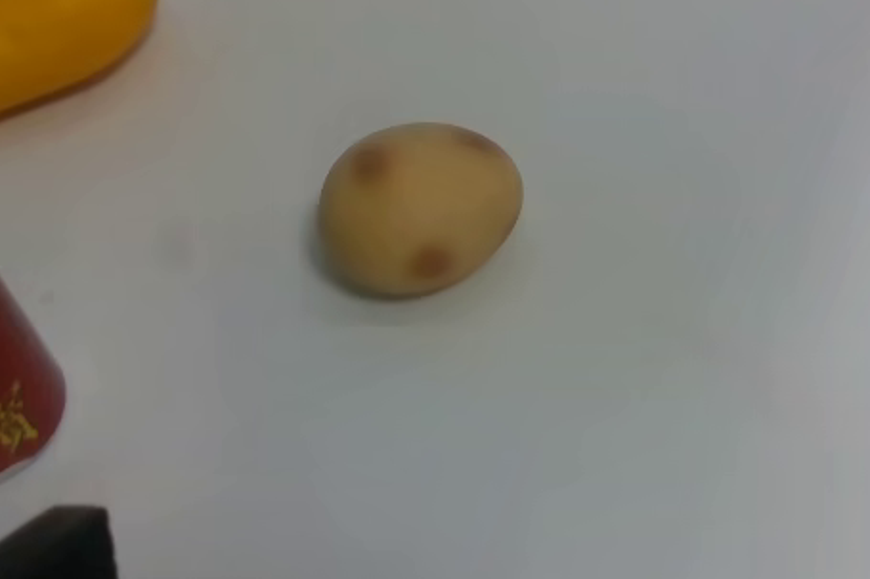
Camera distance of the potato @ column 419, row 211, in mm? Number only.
409
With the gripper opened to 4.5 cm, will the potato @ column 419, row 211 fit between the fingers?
No
